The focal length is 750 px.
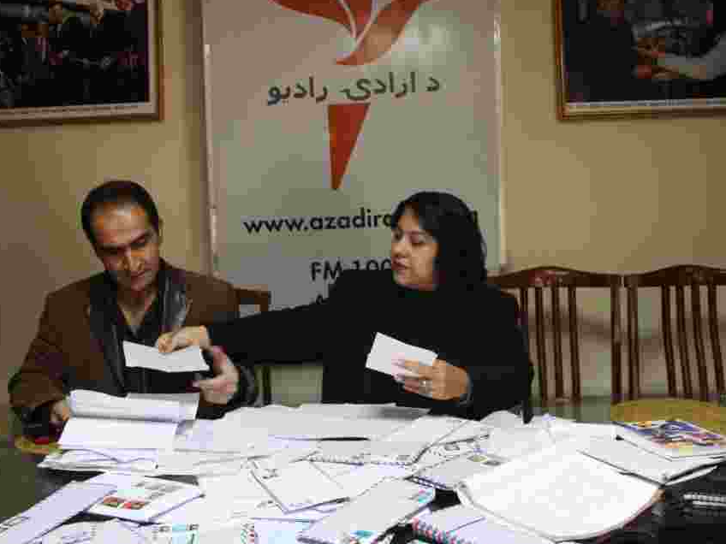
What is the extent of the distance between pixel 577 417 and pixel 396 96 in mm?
1754

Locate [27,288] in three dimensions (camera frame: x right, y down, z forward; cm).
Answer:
(-151, 7, 335)

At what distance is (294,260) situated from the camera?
3.28 meters

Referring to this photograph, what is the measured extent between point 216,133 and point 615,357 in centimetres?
188

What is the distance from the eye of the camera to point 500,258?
10.7ft

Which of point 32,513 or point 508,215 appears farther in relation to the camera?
point 508,215

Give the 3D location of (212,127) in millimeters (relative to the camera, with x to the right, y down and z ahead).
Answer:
(-649, -623, 3228)

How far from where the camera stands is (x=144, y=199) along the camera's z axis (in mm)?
2332

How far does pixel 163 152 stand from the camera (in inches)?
129

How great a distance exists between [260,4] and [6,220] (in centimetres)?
148

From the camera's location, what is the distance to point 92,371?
92.4 inches

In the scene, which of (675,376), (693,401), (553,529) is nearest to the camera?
(553,529)

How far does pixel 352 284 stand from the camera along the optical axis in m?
2.48

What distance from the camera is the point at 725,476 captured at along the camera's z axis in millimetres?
1496

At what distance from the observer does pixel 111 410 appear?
1.81 m

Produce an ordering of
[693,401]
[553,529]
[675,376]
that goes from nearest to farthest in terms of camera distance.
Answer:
1. [553,529]
2. [693,401]
3. [675,376]

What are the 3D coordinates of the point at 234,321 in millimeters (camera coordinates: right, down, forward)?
(-403, 154, 2341)

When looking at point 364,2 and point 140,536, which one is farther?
point 364,2

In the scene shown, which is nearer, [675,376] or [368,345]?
[368,345]

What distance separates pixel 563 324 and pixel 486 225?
566 mm

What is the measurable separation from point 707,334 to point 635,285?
59 centimetres

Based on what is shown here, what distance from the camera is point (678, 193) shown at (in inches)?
129

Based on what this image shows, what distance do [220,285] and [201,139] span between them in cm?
102
